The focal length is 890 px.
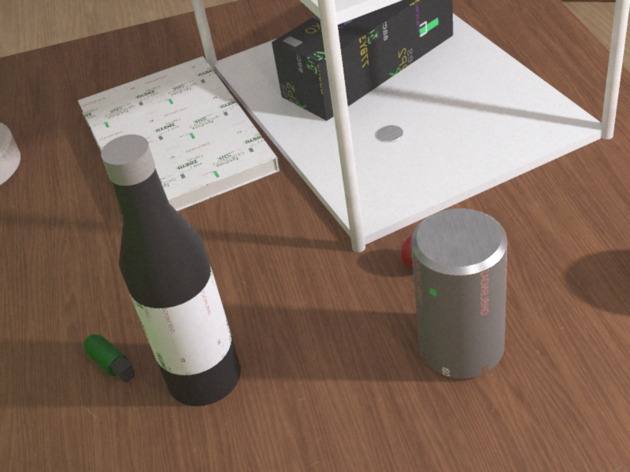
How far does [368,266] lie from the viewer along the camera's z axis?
779 millimetres

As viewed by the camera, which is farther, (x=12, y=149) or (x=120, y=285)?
(x=12, y=149)

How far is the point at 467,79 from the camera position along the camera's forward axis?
0.943 m

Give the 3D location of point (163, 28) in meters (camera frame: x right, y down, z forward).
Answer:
(-0.190, -0.260, 1.122)

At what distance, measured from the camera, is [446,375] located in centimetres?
67.9

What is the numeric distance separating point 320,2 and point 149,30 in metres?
0.550

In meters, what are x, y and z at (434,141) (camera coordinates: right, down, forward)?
(0.117, -0.092, 0.875)

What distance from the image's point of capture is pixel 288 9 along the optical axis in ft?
3.665

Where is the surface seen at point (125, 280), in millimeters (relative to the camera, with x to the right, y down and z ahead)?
(-130, 31, 614)

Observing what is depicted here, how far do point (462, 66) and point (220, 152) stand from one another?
28.0 cm

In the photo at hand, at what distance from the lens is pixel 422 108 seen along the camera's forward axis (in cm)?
91.7

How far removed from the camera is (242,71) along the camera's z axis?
39.74 inches

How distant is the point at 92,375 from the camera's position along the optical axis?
730 millimetres

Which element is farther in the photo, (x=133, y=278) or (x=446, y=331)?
(x=446, y=331)

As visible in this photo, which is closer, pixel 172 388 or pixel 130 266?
pixel 130 266

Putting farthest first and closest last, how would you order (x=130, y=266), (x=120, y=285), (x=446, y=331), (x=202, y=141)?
(x=202, y=141) → (x=120, y=285) → (x=446, y=331) → (x=130, y=266)

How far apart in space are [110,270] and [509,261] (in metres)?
0.356

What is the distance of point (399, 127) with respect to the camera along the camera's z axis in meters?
0.896

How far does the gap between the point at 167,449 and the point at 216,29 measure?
0.601 m

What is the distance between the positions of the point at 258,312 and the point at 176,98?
1.057ft

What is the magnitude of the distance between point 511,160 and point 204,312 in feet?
1.170

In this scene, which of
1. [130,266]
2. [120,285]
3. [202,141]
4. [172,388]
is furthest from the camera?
[202,141]

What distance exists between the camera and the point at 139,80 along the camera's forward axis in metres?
1.009
